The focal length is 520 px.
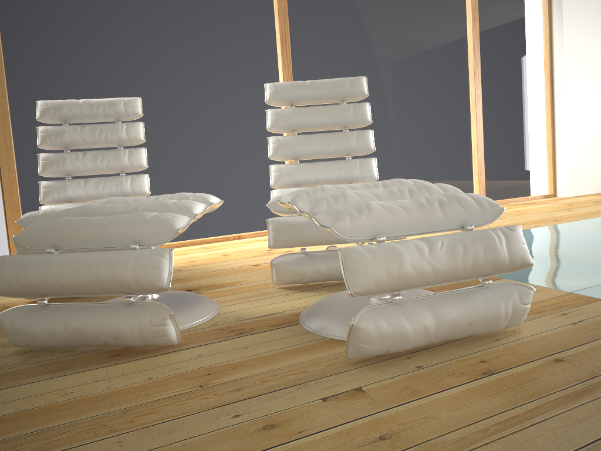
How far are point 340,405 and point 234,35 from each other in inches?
123

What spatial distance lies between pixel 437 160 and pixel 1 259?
368 centimetres

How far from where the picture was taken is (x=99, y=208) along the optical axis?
1794 millimetres

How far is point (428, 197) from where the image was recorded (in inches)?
59.2

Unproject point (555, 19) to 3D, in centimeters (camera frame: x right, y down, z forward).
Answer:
(245, -183, 499)

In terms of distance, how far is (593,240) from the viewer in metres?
2.75

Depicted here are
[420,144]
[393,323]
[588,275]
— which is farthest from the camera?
[420,144]

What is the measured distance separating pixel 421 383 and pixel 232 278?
4.58ft

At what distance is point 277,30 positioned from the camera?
384 cm

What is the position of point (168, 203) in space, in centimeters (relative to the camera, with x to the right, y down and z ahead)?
(-45, -2, 176)

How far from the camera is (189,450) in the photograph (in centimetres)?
97

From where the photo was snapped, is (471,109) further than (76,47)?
Yes

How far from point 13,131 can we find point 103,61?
694 millimetres

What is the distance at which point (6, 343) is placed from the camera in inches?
66.8

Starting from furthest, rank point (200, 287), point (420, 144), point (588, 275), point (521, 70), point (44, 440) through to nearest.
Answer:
point (521, 70) > point (420, 144) > point (200, 287) > point (588, 275) > point (44, 440)

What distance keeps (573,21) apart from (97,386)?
5338 mm

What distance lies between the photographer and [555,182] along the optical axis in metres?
5.18

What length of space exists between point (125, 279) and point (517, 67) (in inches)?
179

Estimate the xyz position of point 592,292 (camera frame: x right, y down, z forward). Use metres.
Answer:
(1.01, 0.29, 1.81)

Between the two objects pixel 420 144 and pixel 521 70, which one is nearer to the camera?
pixel 420 144

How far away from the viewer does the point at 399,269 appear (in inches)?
50.4

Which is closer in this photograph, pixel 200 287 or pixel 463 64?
pixel 200 287

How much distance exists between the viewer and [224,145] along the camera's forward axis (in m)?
3.70
